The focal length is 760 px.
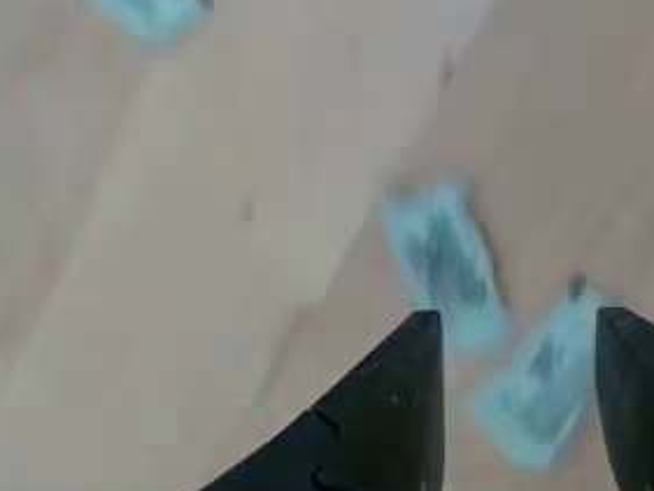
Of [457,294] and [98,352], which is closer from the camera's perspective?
[457,294]

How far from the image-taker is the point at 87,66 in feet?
0.920

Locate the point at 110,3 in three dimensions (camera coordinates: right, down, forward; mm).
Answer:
(-73, -84, 268)

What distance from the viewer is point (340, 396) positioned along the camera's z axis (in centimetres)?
7.9

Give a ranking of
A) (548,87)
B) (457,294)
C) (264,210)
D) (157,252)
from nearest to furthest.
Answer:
(548,87)
(457,294)
(264,210)
(157,252)

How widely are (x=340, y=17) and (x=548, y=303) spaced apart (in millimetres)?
112

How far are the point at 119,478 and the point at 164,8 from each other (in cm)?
17.9

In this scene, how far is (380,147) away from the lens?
243 millimetres

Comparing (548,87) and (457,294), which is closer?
(548,87)

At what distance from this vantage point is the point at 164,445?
0.300 meters

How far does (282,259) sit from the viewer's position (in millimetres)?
265

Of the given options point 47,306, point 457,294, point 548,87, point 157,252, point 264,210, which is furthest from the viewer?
point 47,306

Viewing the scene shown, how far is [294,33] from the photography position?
24.7 centimetres

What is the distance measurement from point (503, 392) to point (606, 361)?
150 millimetres

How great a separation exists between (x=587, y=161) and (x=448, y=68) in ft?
0.170

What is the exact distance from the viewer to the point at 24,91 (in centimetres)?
29.4

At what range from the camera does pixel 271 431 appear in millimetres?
281

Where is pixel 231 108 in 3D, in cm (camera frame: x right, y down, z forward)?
(-3.1, -4.7, 26.1)

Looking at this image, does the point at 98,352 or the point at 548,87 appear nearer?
the point at 548,87

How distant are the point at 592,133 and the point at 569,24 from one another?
33 millimetres

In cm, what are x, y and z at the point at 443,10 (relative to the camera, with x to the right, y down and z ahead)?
(3.6, -7.2, 22.6)

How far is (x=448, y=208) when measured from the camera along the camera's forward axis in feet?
0.772
